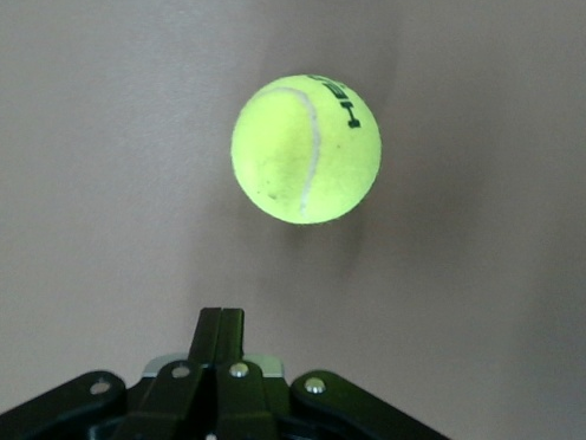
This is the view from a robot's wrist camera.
Can you estimate how wide the tennis ball at pixel (307, 143) actually is?
1) 2.9cm
2) 4.3cm
3) 6.3cm
4) 9.4cm
-> 3
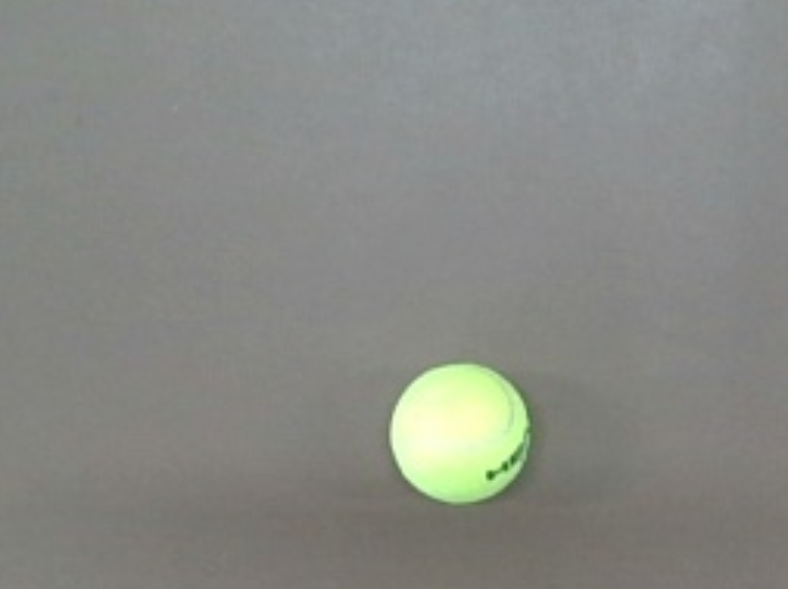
Can you estimate how wide the yellow-green tennis ball at pixel (462, 416) actually is?
1) 6.3cm
2) 12.4cm
-> 1
